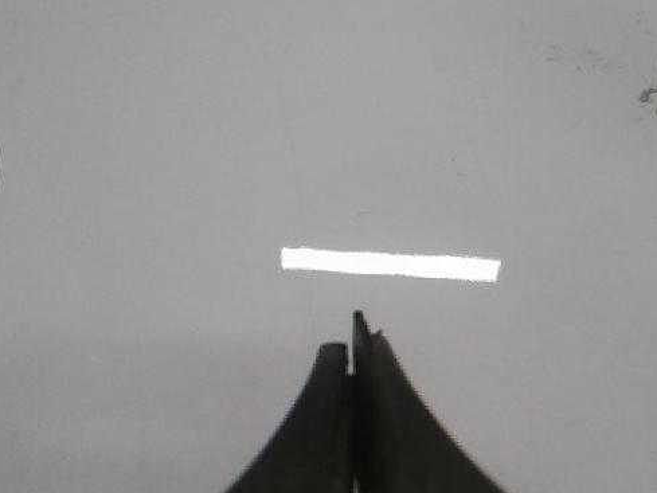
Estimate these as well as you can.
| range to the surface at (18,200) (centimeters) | 34.5 |
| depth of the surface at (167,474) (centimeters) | 33.4 |
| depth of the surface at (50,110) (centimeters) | 34.7 |
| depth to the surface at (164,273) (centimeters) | 34.0 |
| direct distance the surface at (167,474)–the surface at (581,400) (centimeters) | 20.6 |
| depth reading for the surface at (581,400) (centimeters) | 33.1 |
